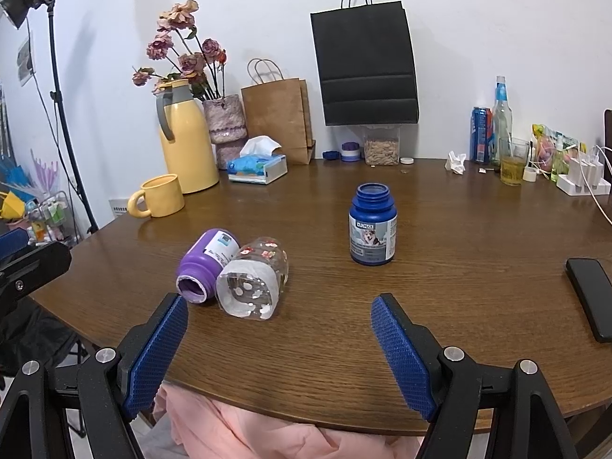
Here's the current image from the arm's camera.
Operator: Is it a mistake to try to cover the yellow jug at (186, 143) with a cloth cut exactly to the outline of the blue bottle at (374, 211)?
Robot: yes
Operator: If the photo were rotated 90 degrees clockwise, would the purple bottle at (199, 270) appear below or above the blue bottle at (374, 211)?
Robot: above
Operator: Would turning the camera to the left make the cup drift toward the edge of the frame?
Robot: no
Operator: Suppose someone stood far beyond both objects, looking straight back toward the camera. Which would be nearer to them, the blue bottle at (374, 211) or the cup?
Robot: the cup
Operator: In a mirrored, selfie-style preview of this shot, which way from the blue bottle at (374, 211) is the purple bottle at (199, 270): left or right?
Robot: right
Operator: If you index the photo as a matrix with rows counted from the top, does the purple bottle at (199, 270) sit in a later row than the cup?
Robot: yes
